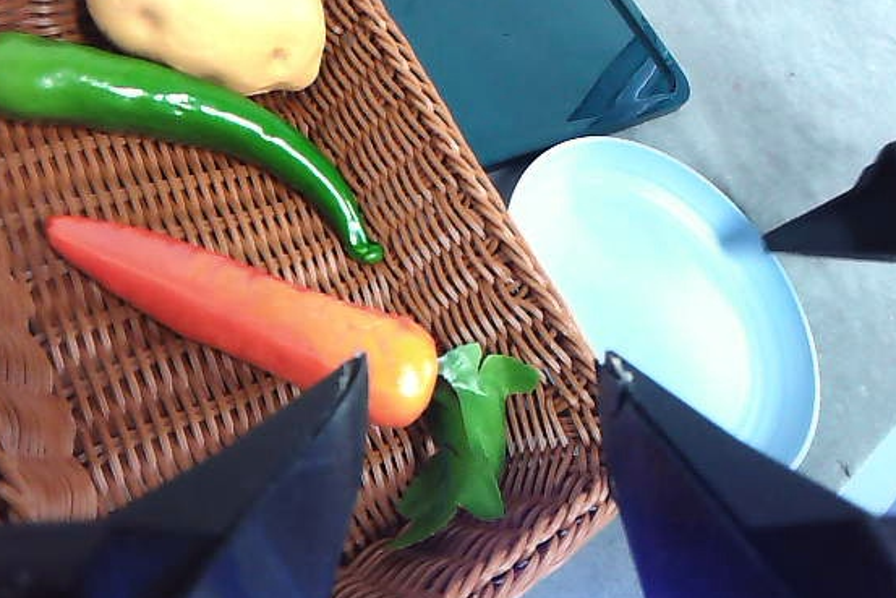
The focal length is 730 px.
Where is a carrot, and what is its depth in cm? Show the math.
Position in the image: (238, 316)
Opposite edges: (59, 216), (435, 391)
Size in pixels = √((435 - 59)² + (391 - 216)²) = 415 px
True size ≈ 13.9 cm
Distance = focal length · true size / size in pixels = 730 · 13.9 / 415 = 24.5 cm
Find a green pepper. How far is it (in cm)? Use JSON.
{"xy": [167, 109], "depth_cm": 27.8}
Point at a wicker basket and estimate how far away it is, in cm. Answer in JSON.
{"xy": [490, 294], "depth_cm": 29.7}
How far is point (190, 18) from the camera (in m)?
0.274
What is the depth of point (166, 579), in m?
0.052
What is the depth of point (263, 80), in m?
0.299
